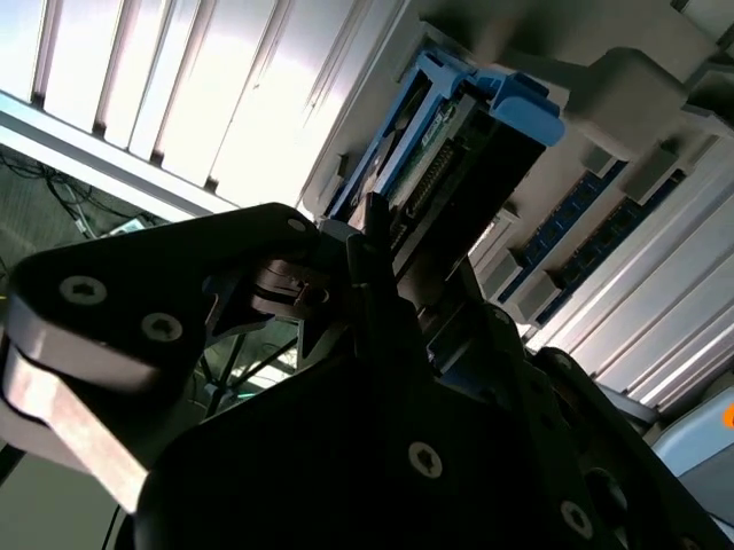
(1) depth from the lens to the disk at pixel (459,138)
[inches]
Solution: 5.0 in.
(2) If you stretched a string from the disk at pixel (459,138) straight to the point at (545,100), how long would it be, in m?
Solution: 0.024 m.
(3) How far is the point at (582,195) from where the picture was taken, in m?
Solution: 0.295 m.
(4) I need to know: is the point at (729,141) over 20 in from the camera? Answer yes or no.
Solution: No.
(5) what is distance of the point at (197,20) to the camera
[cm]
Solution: 26.6 cm.
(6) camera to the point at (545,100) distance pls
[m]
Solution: 0.113 m.
